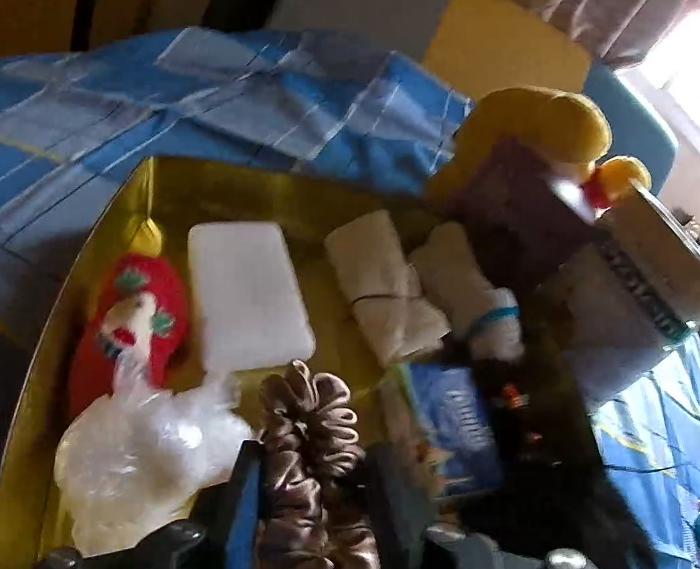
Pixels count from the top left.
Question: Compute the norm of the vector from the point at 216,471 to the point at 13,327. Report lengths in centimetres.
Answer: 14.6

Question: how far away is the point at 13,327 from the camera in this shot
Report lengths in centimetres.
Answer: 16.5

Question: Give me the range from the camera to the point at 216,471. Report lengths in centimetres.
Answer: 13.0

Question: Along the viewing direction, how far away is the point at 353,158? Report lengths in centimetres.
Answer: 43.8

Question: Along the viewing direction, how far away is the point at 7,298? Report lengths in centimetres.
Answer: 17.5

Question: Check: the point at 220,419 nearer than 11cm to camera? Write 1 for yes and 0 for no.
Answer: 0

